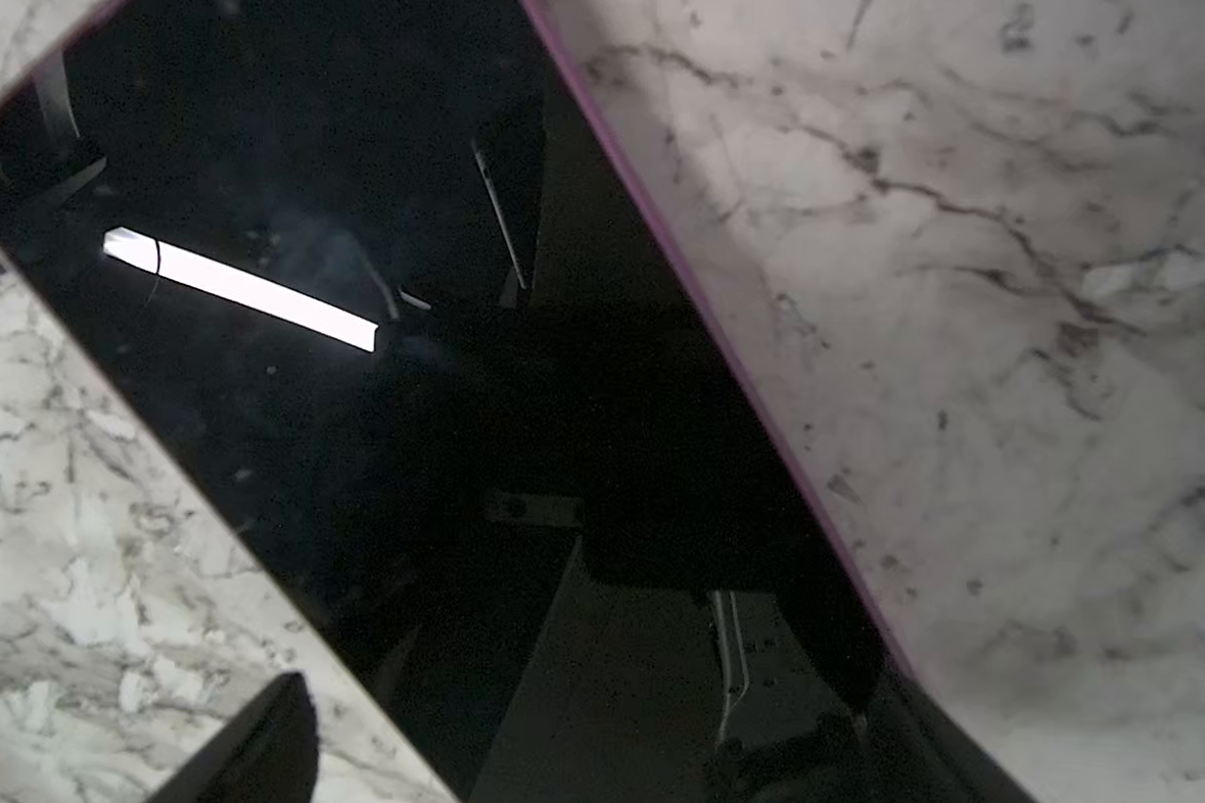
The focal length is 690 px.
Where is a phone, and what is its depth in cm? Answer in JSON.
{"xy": [307, 189], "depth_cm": 8.6}
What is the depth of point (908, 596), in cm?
10.3
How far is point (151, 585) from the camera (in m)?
0.110
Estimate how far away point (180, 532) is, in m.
0.107
